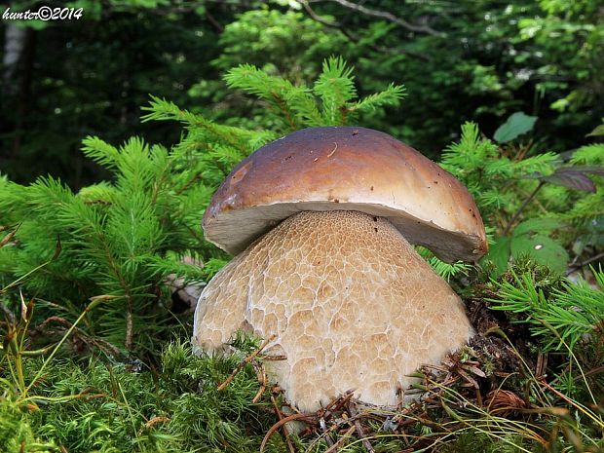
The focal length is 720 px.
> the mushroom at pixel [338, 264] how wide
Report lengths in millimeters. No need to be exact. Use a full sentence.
From the image, the width of the mushroom at pixel [338, 264] is estimated at 136 millimeters.
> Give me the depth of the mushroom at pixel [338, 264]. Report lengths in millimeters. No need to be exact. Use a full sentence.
From the viewpoint of this photo, the mushroom at pixel [338, 264] is 355 millimeters away.
